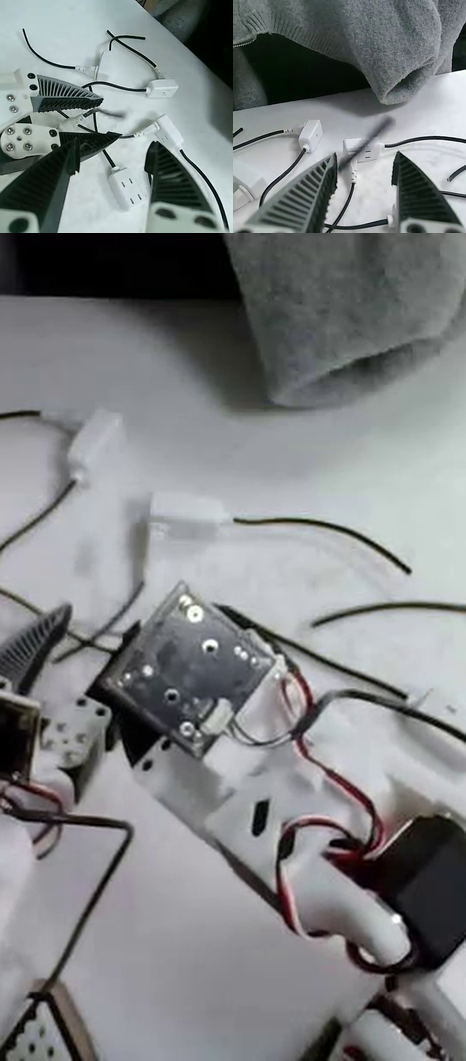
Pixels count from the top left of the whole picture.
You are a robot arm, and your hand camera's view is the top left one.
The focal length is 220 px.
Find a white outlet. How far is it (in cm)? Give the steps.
Location: (127, 186)
Endpoints: (112, 192), (136, 181)
Size in pixels = √((136 - 112)² + (192 - 181)²) = 26 px
True size ≈ 3.4 cm
Depth = focal length × true size / size in pixels = 220 × 3.4 / 26 = 28.8 cm
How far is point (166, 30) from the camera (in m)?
0.505
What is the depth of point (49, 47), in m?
0.409
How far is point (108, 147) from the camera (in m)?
0.326
